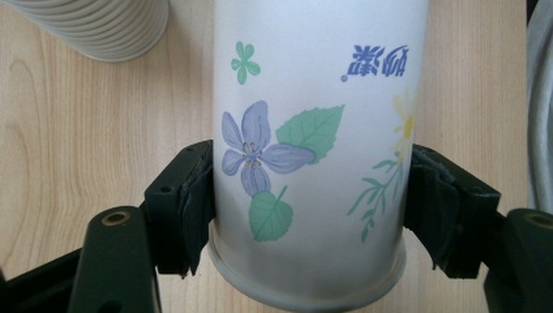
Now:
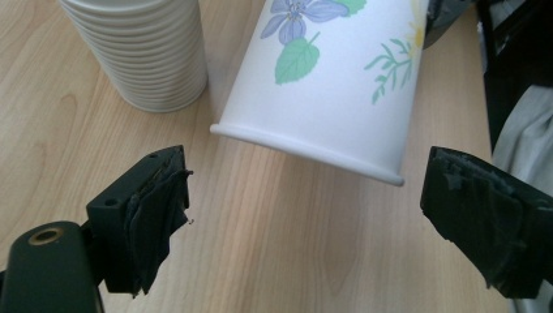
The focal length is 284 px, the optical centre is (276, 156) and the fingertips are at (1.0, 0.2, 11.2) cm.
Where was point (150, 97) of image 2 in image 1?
[111, 47]
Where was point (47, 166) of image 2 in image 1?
[29, 147]
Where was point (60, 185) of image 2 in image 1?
[51, 165]
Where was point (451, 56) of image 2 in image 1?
out of view
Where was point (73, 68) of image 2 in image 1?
[6, 24]
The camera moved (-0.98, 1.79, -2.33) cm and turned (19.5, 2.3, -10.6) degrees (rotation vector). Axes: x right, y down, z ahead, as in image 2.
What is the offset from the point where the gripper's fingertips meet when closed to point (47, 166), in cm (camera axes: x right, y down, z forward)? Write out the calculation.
Same point in image 1: (29, 147)
Lens distortion: small
Corrected for the turn = (29, 147) rotated by (-19.5, -2.3, 10.6) degrees = (0, 197)
Disparity in x = 0 − 47 = -47 px
Pixels from centre = 0 − 276 = -276 px
Depth = (focal length × move right − pixels from centre × move ahead) / disparity = (284 × (-0.98) − (-276) × (-2.33)) / (-47) = (-278.32 − 643.08) / (-47) = -921.4 / (-47) = 19.6 cm
Right of the camera ≈ -16.0 cm
Down from the camera ≈ 0.7 cm
Offset = (right, down, depth) − fingertips = (-16.0, 0.7, 19.6) − (1.0, 0.2, 11.2) = (-17.0, 0.5, 8.4) cm
Between the fingers? no
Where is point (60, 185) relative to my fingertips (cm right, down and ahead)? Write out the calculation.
Same point in image 1: (51, 165)
Lens distortion: small
Corrected for the turn = (51, 165) rotated by (-19.5, -2.3, 10.6) degrees = (14, 220)
Disparity in x = 14 − 60 = -46 px
Pixels from centre = 14 − 276 = -262 px
Depth = (focal length × move right − pixels from centre × move ahead) / disparity = (284 × (-0.98) − (-262) × (-2.33)) / (-46) = (-278.32 − 610.46) / (-46) = -888.78 / (-46) = 19.3 cm
Right of the camera = (x − centre x) × depth / focal length = (60 − 276) × 19.3 / 284 = -14.7 cm
Down from the camera = (y − centre y) × depth / focal length = (185 − 156) × 19.3 / 284 = 2.0 cm
Offset = (right, down, depth) − fingertips = (-14.7, 2.0, 19.3) − (1.0, 0.2, 11.2) = (-15.7, 1.8, 8.1) cm
Between the fingers? no
